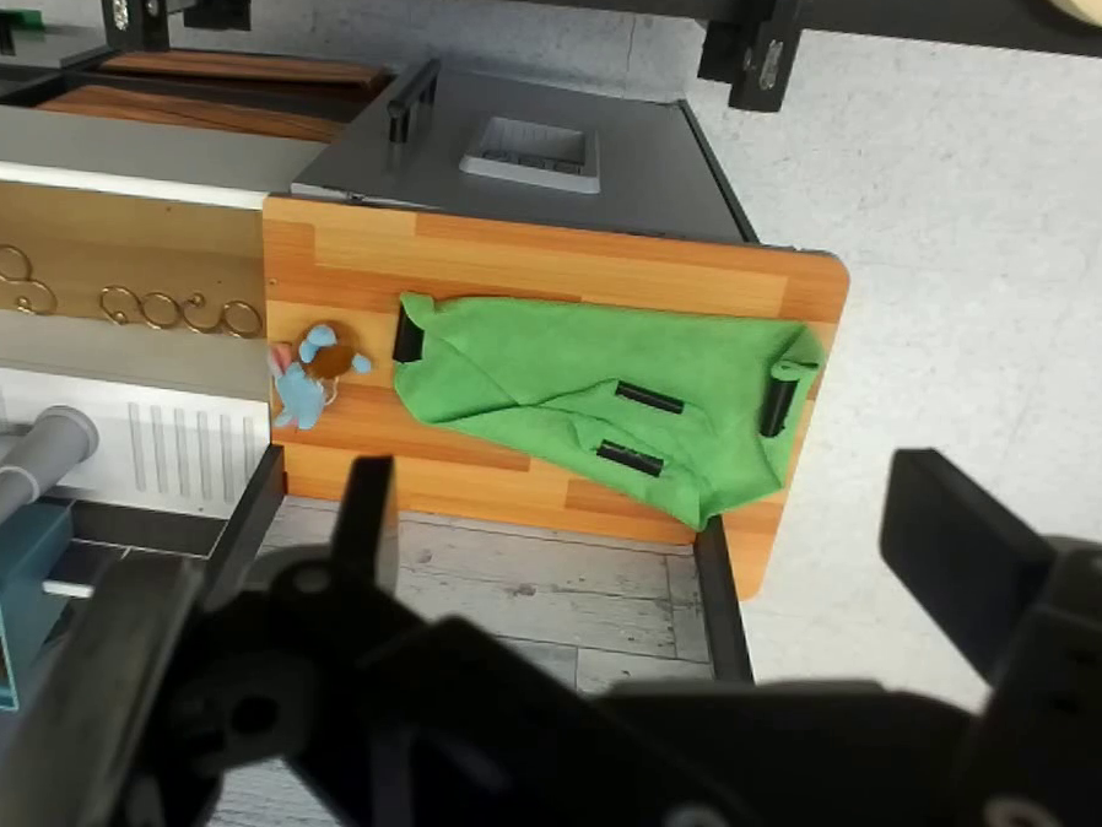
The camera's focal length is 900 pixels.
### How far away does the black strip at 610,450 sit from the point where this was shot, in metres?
0.648 m from the camera.

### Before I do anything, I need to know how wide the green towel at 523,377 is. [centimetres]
12.7 cm

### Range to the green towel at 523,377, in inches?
Estimated at 25.7 in.

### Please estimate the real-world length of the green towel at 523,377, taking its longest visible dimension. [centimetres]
That's around 27.9 cm.

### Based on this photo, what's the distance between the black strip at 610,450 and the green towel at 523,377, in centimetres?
I get 8.2 cm.

